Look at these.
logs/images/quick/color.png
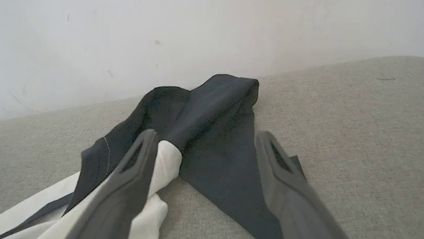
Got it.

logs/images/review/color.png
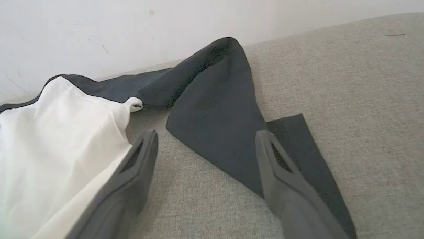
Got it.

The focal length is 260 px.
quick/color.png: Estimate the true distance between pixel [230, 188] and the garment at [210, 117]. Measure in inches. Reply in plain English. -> Around 3.1 inches, point to point.
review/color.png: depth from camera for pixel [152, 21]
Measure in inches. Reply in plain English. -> Close to 18.7 inches.
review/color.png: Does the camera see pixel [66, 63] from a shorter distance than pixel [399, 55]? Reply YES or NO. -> NO
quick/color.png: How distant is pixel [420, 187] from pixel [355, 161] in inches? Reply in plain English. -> Estimated: 1.9 inches.
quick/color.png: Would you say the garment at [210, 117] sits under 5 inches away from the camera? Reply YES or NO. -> NO
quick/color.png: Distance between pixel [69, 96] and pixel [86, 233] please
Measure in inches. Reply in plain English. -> Roughly 23.9 inches in a straight line.
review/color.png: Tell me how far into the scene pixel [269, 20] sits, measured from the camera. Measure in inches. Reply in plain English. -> Around 18.4 inches.
